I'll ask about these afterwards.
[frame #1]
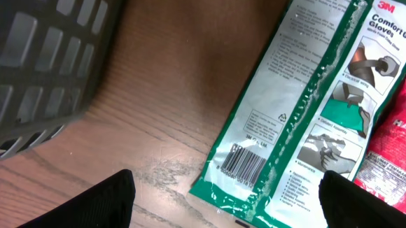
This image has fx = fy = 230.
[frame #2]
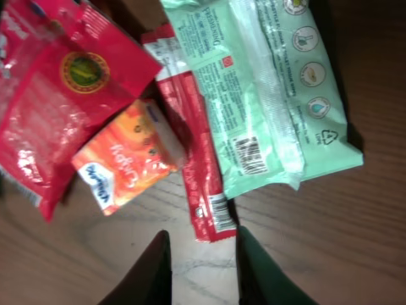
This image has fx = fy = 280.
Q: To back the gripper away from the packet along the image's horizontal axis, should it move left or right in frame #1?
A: Left
